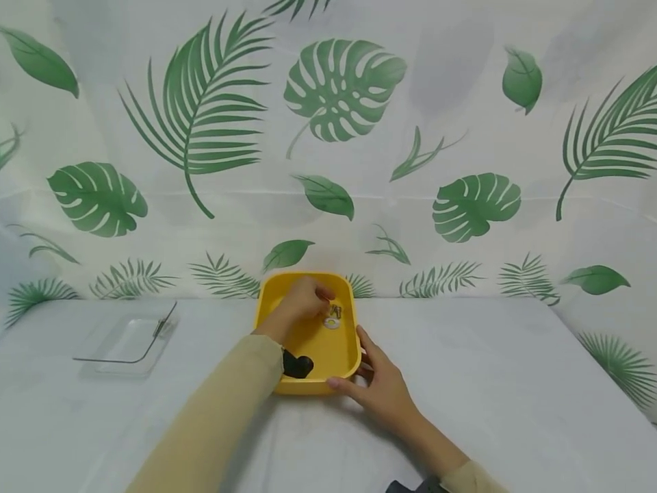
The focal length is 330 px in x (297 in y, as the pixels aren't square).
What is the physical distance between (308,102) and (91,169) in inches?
13.34

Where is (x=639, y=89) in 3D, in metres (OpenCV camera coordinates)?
(0.415, -0.232, 0.444)

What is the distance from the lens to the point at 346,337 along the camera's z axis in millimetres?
573

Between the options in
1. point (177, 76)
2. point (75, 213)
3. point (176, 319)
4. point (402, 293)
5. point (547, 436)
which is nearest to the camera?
point (177, 76)

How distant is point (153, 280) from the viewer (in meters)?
0.629

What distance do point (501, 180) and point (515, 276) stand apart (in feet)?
0.873

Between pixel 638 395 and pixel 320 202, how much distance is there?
1.955 feet

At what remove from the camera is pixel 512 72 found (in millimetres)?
410

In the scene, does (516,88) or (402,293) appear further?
(402,293)

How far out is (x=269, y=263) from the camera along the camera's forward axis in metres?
0.618

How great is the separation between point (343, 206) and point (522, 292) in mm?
457

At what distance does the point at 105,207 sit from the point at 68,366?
0.917 feet

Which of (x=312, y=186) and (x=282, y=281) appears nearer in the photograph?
(x=312, y=186)

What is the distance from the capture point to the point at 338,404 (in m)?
0.472

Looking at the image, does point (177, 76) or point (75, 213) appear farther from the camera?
point (75, 213)

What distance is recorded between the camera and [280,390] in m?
0.467

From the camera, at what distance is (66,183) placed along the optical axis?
0.489 metres

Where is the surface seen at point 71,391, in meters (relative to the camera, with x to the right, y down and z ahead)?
(-0.374, 0.235, 0.481)

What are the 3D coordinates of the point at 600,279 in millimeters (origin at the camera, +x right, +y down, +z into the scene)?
(472, 65, 576)

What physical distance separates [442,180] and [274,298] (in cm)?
33.7

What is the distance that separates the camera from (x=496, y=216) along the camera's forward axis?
0.551 metres

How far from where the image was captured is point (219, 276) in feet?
2.063

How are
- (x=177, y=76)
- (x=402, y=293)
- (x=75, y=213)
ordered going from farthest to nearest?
(x=402, y=293), (x=75, y=213), (x=177, y=76)
